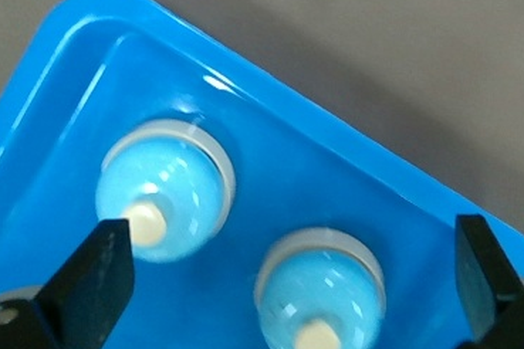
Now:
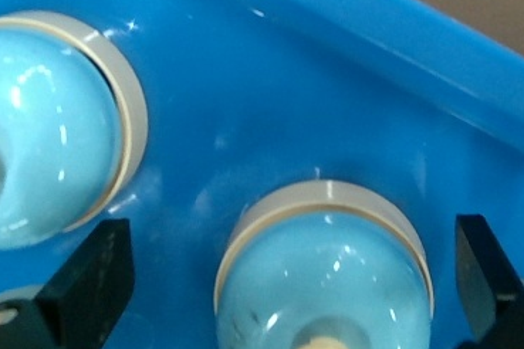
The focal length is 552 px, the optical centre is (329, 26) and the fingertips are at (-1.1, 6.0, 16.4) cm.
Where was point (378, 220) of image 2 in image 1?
[354, 256]
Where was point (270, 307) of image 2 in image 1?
[291, 302]
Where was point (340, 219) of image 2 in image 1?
[332, 254]
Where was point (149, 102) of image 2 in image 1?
[236, 171]
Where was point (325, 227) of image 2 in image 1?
[324, 258]
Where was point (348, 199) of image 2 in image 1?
[338, 243]
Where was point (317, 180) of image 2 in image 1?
[321, 226]
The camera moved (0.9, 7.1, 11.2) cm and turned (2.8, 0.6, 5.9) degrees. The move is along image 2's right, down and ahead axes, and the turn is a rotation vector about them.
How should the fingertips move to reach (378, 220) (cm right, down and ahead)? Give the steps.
In image 1: (354, 256)
Lens distortion: small
Without the rotation = (354, 256) rotated by (-2.8, -0.6, -5.9) degrees = (374, 285)
Disparity in y = 285 - 220 = 65 px
Pixels from centre = 285 - 26 = 259 px
Depth = (focal length * move down - pixels from centre * move ahead) / disparity = (552 * 7.1 - 259 * 11.2) / 65 = (3919.2 - 2900.8) / 65 = 1018.4 / 65 = 15.7 cm
Right of the camera = (x - centre x) * depth / focal length = (378 - 329) * 15.7 / 552 = 1.4 cm
Down from the camera = (y - centre y) * depth / focal length = (220 - 26) * 15.7 / 552 = 5.5 cm
Offset = (right, down, depth) - fingertips = (1.4, 5.5, 15.7) - (-1.1, 6.0, 16.4) = (2.5, -0.5, -0.7) cm
Between the fingers? maybe
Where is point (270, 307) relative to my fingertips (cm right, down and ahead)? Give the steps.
In image 1: (291, 302)
Lens distortion: small
Without the rotation = (291, 302) rotated by (-2.8, -0.6, -5.9) degrees = (315, 340)
Disparity in x = 315 - 270 = 45 px
Pixels from centre = 315 - 329 = -14 px
Depth = (focal length * move right - pixels from centre * move ahead) / disparity = (552 * 0.9 - (-14) * 11.2) / 45 = (496.8 - (-156.8)) / 45 = 653.6 / 45 = 14.5 cm
Right of the camera = (x - centre x) * depth / focal length = (270 - 329) * 14.5 / 552 = -1.5 cm
Down from the camera = (y - centre y) * depth / focal length = (307 - 26) * 14.5 / 552 = 7.4 cm
Offset = (right, down, depth) - fingertips = (-1.5, 7.4, 14.5) - (-1.1, 6.0, 16.4) = (-0.4, 1.4, -1.9) cm
Between the fingers? maybe
